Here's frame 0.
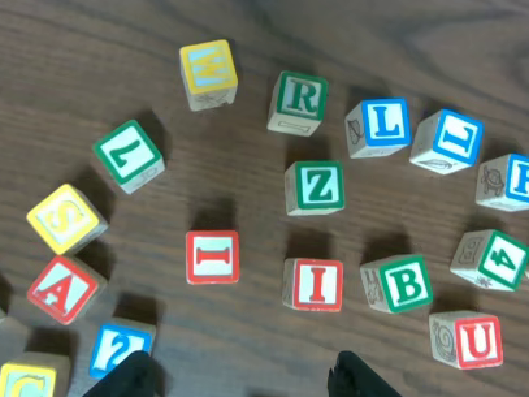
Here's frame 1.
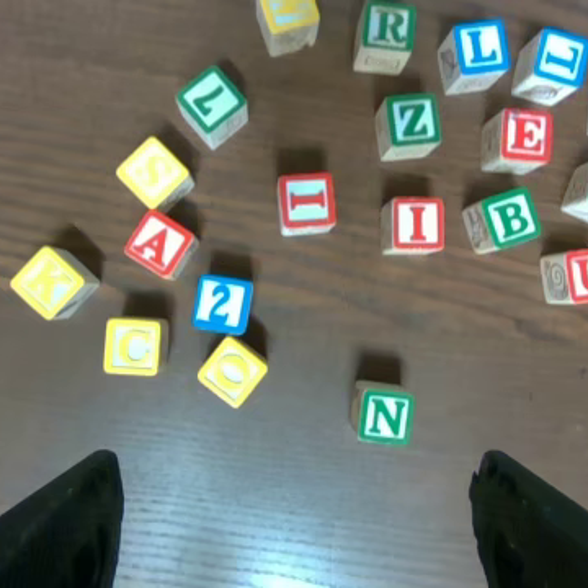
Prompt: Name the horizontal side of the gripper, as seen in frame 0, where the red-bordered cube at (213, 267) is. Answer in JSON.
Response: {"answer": "left"}

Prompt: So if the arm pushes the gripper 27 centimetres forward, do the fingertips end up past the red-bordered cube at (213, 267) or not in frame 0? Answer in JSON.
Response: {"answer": true}

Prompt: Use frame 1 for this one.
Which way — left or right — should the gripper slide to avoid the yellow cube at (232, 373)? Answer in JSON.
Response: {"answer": "right"}

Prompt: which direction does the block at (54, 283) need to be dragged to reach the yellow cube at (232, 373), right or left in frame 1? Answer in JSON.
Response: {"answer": "right"}

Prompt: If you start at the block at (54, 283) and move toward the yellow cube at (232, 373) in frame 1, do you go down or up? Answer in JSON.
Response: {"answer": "down"}

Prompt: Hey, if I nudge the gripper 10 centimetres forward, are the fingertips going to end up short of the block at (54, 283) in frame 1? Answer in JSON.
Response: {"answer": true}

